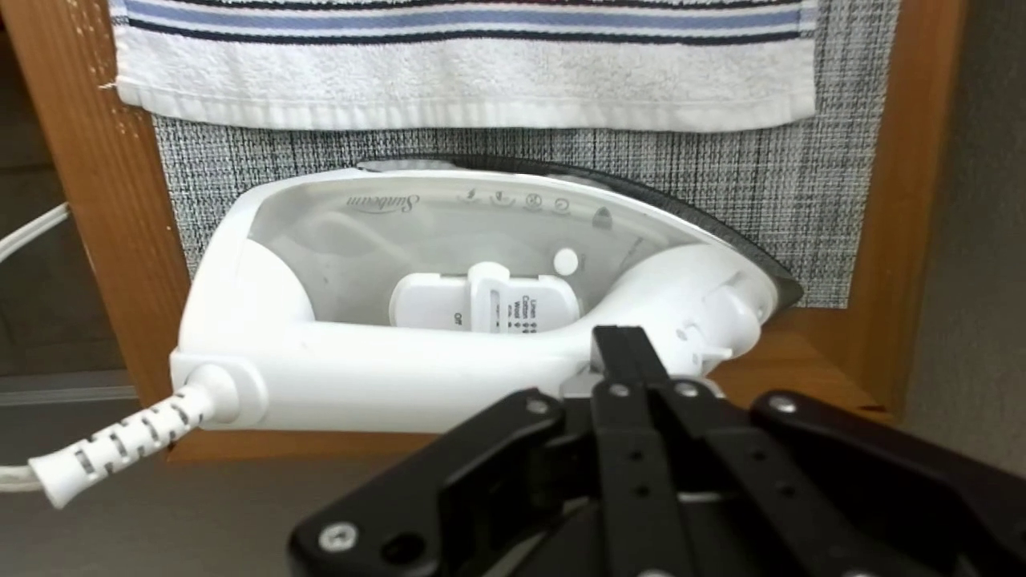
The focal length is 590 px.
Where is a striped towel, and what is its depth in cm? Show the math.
Location: (308, 65)
Edge pixels: (118, 65), (813, 65)
Span in the image = 813 − 118 = 695 px
Actual span ≈ 29.9 cm
Distance from the camera = focal length × actual span ÷ span in the image = 590 × 29.9 ÷ 695 = 25.4 cm
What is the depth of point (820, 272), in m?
0.280
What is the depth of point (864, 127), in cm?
25.4
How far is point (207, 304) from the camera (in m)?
0.186
